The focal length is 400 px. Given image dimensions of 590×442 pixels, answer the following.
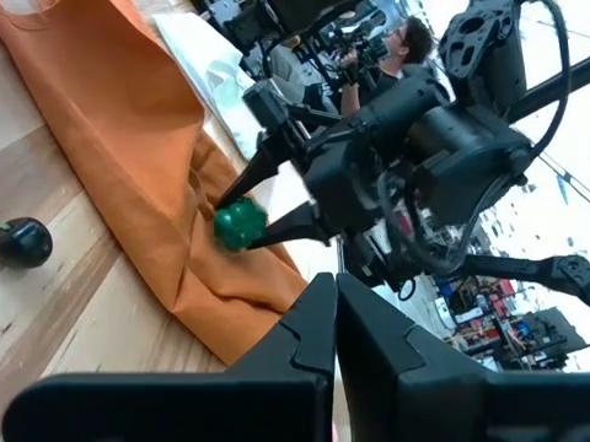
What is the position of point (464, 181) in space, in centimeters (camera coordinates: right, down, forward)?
(12.0, -2.8, 28.0)

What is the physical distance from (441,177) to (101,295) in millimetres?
233

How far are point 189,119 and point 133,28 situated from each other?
0.255 feet

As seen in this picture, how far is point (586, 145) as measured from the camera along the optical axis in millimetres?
3739

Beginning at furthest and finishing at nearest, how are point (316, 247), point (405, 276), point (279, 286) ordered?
point (405, 276), point (316, 247), point (279, 286)

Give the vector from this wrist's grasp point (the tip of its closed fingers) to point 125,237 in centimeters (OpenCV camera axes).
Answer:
(-12.3, -0.9, 15.3)

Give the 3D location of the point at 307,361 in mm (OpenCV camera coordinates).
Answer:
(2, 21, 60)

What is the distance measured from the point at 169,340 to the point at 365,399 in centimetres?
21.9

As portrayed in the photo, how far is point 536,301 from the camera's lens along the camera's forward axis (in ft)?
11.072

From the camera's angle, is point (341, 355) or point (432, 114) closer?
point (341, 355)

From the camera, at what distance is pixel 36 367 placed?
18.9cm

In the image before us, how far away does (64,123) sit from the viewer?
0.847ft

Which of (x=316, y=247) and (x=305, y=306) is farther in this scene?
(x=316, y=247)

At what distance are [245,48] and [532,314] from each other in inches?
140.22

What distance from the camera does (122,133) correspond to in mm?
289

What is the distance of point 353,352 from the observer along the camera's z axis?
0.082 metres

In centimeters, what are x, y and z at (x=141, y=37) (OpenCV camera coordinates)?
(-11.2, -13.5, 29.5)

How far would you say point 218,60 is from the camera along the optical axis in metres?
0.535

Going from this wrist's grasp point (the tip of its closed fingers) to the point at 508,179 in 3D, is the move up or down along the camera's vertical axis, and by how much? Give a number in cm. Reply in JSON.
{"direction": "up", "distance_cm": 5.0}

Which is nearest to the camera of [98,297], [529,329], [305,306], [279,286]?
[305,306]

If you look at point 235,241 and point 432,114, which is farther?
point 235,241

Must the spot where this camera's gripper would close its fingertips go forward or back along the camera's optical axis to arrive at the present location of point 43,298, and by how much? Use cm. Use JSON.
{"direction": "forward", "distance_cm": 9.7}

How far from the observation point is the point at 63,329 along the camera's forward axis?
0.208m

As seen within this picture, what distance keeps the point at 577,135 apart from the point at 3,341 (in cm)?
471.5

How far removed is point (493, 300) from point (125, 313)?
3.860 m

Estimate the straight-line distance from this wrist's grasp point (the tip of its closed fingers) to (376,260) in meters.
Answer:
0.879

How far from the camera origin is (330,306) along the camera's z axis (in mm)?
82
